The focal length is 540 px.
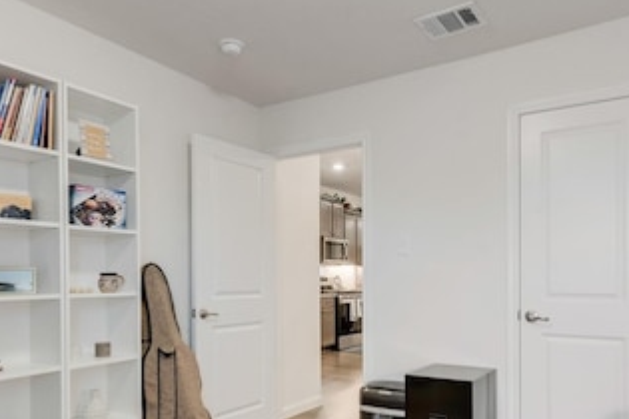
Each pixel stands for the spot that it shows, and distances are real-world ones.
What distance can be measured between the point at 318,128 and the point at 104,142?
5.08 feet

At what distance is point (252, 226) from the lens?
150 inches

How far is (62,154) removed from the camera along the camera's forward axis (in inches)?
100

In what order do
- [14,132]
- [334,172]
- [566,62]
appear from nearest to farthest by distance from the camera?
[14,132] < [566,62] < [334,172]

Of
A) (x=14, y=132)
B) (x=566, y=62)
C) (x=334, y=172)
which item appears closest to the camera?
(x=14, y=132)

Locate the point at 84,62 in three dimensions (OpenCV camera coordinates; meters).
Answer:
(-1.23, -0.76, 3.02)

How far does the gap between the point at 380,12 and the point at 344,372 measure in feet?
14.0

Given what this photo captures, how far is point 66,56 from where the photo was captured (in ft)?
9.64

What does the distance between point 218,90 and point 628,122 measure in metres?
2.53

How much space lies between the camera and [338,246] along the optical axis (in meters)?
8.38

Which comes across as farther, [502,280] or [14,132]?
[502,280]

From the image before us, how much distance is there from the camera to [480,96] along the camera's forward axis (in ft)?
10.8

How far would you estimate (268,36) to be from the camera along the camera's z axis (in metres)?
3.10

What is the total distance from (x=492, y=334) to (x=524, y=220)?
672 mm

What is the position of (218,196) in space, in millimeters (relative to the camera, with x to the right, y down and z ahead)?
(-624, -66, 3578)

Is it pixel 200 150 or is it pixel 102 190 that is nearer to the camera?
pixel 102 190

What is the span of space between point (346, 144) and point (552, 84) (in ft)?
4.39

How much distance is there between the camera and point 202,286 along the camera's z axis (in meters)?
3.34

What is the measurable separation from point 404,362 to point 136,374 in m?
1.62

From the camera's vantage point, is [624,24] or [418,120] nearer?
[624,24]

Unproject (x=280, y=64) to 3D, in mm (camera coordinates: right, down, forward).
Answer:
(-208, -866, 3468)

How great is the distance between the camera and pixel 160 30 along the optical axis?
3031 mm

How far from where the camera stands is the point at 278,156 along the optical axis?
4119mm
